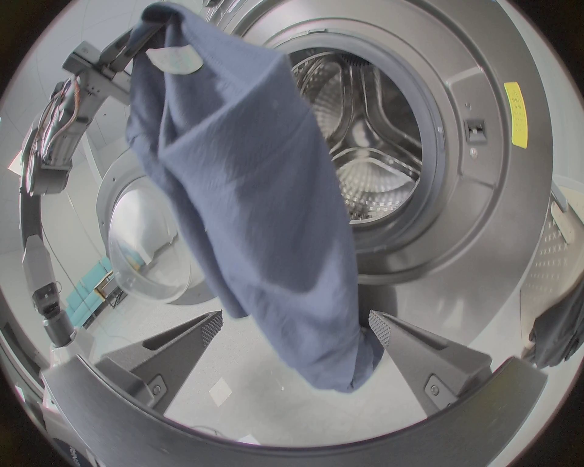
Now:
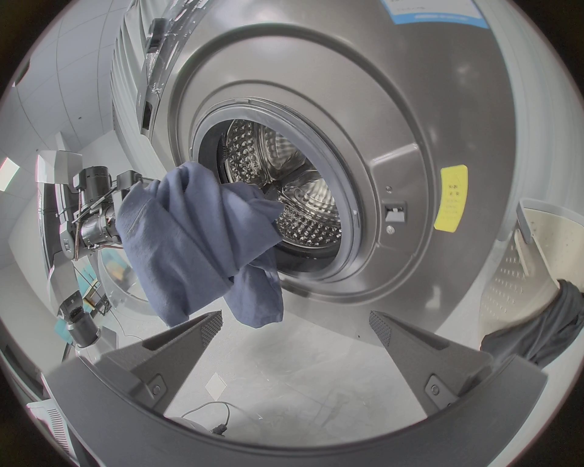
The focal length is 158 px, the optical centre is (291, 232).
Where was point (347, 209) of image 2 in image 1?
[432, 129]
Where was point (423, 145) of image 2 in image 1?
moved
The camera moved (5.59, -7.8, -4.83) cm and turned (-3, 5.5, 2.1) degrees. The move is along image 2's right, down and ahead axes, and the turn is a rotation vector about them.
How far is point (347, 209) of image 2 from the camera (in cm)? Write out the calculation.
In image 1: (432, 129)
Lens distortion: too large to triangulate
Estimated depth ~ 14.8 cm
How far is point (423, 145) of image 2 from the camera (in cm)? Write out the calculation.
In image 1: it moved, so can't triangulate
Estimated depth ~ 7.8 cm
